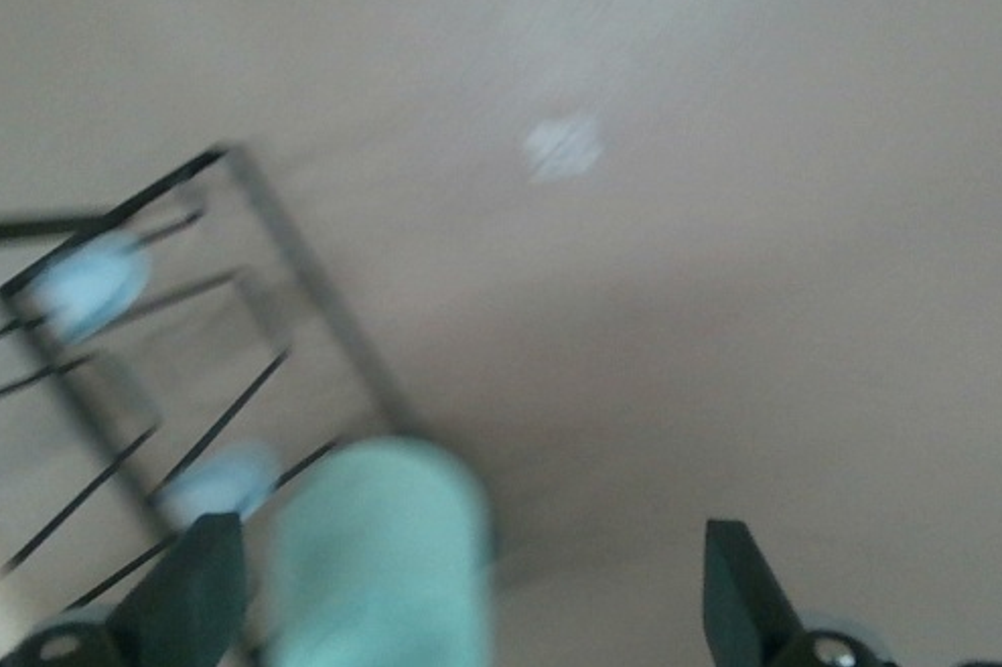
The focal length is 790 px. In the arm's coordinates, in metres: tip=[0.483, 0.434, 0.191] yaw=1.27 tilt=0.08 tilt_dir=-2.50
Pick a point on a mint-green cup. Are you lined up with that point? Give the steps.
Mint-green cup: at (374, 601)
Going straight down, the gripper lands at: (531, 350)
Offset right in the image ≈ -0.052 m
Offset up in the image ≈ -0.074 m
Image right, in the arm's axes = (cos(yaw), sin(yaw)) = (cos(1.27), sin(1.27)) = (0.296, 0.955)
Image up, in the arm's axes = (-sin(yaw), cos(yaw)) = (-0.955, 0.296)
Move = offset right × image right + offset up × image up = -0.052 × (0.296, 0.955) + (-0.074) × (-0.955, 0.296) = (0.055, -0.072) m
Goal = tip + move = (0.483, 0.434) + (0.055, -0.072) = (0.538, 0.362) m
Length of the move = √(0.055² + (-0.072)²) = 0.091 m
Lined up (within 0.02 m)? 0.091 ≥ 0.02, so no
